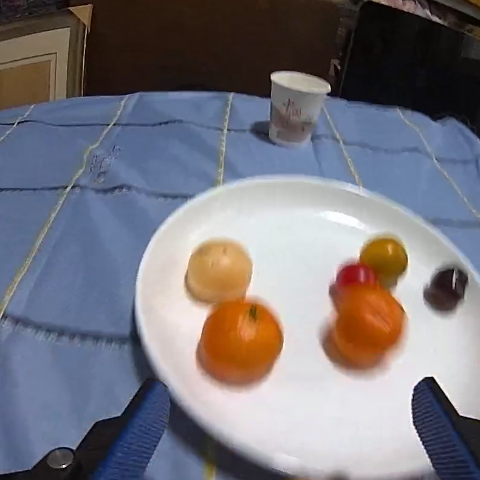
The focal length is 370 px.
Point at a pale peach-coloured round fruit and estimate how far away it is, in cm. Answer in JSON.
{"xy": [219, 271], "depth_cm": 23.1}
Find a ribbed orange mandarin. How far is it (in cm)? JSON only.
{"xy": [240, 341], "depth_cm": 19.1}
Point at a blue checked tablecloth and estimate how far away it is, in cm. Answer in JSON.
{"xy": [52, 251], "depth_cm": 25.7}
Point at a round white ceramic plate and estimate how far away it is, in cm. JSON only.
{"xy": [313, 434], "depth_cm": 19.7}
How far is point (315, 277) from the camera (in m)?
0.284
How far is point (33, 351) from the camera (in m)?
0.198
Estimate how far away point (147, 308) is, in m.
0.201
